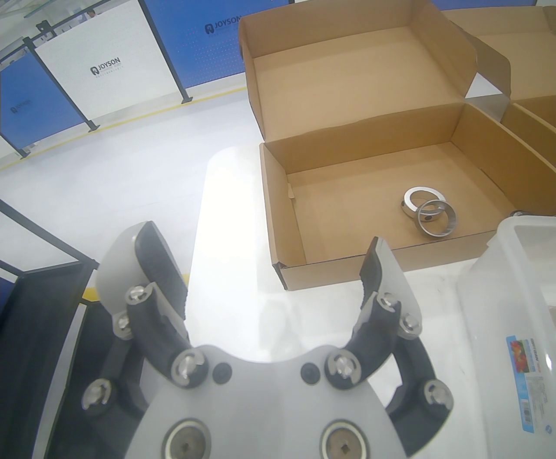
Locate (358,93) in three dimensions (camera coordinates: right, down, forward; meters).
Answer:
(0.144, -0.220, 0.319)

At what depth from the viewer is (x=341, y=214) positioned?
294mm

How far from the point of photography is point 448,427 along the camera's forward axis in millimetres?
150

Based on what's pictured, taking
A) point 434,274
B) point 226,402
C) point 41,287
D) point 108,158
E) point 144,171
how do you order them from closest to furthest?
point 226,402 < point 434,274 < point 41,287 < point 144,171 < point 108,158

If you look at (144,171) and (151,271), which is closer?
(151,271)

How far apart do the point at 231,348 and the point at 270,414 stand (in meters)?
0.196

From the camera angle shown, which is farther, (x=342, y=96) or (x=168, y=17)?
(x=168, y=17)

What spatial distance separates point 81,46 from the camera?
2.049 meters

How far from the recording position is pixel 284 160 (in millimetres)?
342

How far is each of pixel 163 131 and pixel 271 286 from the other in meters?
2.662

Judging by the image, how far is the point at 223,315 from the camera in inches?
9.81

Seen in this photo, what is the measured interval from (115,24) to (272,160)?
10.045 feet

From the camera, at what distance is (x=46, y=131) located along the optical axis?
113.09 inches

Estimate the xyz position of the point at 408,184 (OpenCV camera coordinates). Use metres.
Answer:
(0.208, -0.070, 0.299)

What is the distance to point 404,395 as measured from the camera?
0.210 feet

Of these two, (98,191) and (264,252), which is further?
(98,191)

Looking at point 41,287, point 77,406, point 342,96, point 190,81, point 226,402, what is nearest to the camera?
point 226,402

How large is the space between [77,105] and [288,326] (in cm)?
398.7

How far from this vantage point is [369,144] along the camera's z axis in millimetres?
330

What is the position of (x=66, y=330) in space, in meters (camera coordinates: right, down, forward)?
(-0.608, 0.297, 0.585)

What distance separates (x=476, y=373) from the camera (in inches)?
6.59

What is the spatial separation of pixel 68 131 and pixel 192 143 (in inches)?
98.51

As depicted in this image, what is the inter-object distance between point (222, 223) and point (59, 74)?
12.048 feet
